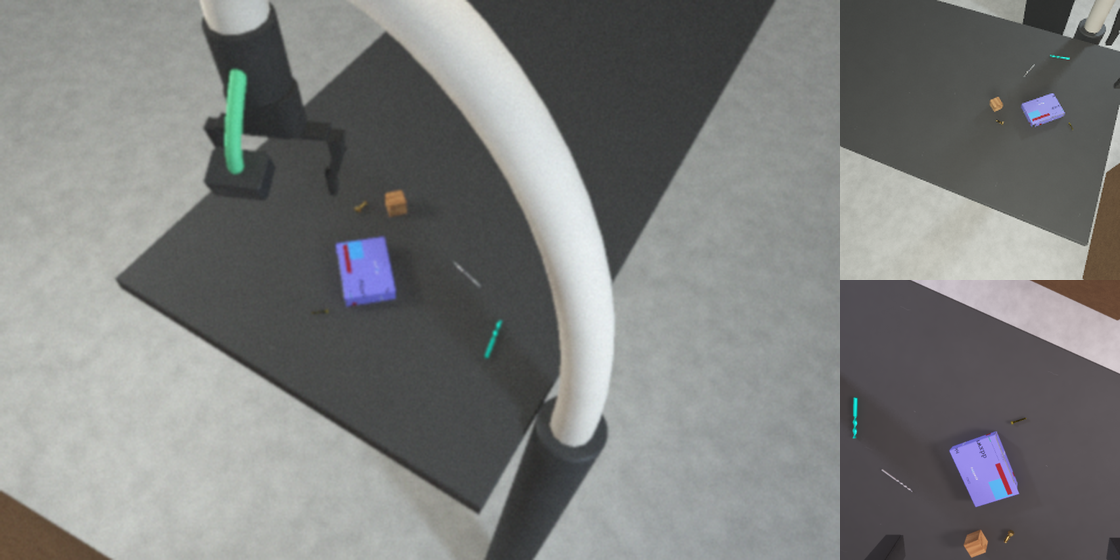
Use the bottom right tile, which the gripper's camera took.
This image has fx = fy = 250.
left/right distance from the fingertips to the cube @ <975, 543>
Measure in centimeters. 5 centimeters to the left
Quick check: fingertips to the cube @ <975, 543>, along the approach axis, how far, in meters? ~0.24 meters
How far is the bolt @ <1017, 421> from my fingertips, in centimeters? ~26 centimeters
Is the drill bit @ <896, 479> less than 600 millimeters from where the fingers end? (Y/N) Y
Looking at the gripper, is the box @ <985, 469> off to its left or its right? Left
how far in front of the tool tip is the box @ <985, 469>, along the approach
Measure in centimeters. ~25 centimeters
